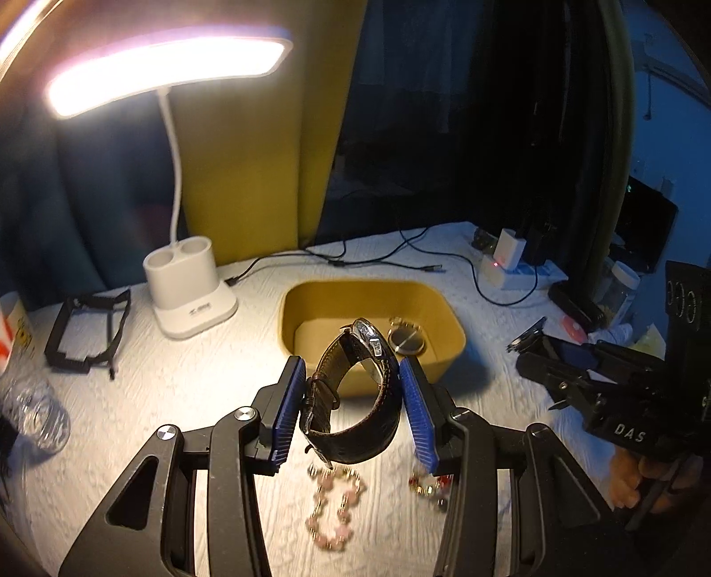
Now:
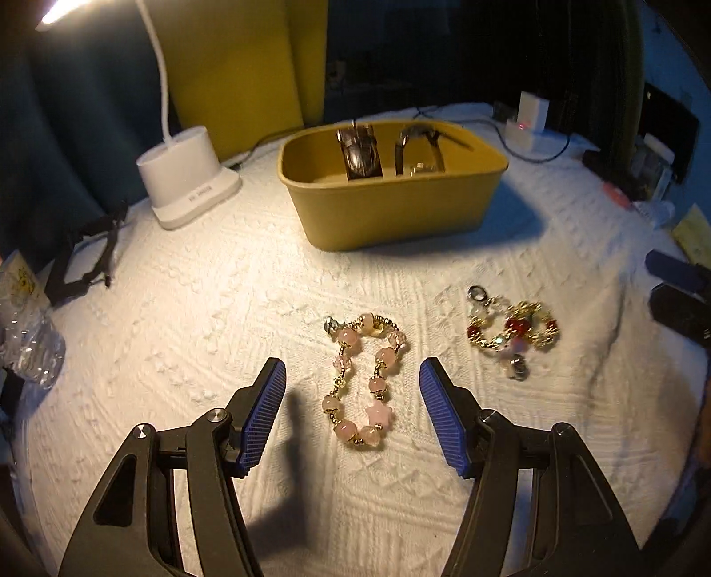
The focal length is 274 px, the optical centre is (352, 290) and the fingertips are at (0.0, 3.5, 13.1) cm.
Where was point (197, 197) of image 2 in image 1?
[197, 312]
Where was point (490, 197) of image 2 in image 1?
[447, 367]
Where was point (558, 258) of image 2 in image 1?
[496, 415]
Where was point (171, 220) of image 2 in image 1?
[174, 332]
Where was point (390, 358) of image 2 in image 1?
[352, 497]
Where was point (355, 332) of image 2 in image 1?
[329, 476]
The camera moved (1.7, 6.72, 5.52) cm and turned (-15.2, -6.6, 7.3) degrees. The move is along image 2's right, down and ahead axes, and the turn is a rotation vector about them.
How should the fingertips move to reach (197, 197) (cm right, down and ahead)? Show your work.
Match in image 1: (197, 312)
Lens distortion: too large to triangulate
Depth by eye ≈ 24.3 cm
Right of the camera ≈ -16.3 cm
Down from the camera ≈ -9.8 cm
From the fingertips = (right, down, depth) - fingertips = (-16.3, -9.8, 24.3) - (0.0, 3.5, 13.1) = (-16.3, -13.3, 11.2) cm
If I closed now, would that point be between the fingertips? no
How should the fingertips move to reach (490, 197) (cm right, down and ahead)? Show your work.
Match in image 1: (447, 367)
Lens distortion: too large to triangulate
Depth by eye ≈ 17.1 cm
Right of the camera ≈ 9.9 cm
Down from the camera ≈ -6.7 cm
From the fingertips = (right, down, depth) - fingertips = (9.9, -6.7, 17.1) - (0.0, 3.5, 13.1) = (9.9, -10.2, 4.0) cm
If I closed now, would that point be between the fingertips? no
